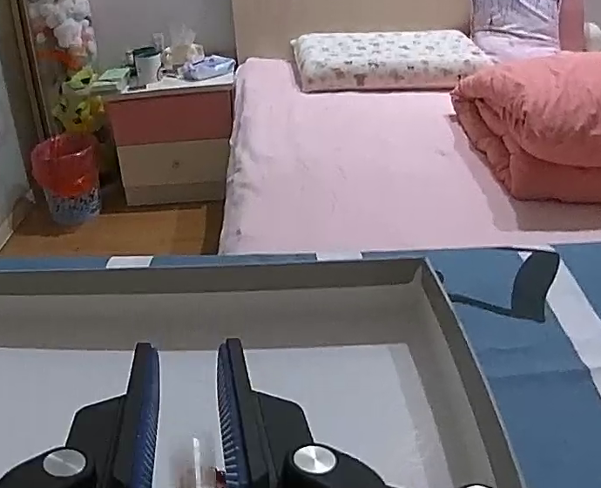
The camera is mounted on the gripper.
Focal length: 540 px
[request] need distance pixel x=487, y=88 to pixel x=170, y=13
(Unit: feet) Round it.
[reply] 4 ft
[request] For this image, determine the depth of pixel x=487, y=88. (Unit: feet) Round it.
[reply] 4 ft
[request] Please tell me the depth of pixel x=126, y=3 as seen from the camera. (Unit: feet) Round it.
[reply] 6 ft
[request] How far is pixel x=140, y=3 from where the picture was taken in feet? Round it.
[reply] 6 ft
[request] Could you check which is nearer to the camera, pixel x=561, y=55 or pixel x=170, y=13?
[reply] pixel x=561, y=55
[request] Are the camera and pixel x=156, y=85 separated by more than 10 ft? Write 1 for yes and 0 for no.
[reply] 0
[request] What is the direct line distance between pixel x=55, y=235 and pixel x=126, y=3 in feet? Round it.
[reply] 3 ft
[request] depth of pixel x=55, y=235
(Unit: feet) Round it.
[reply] 6 ft
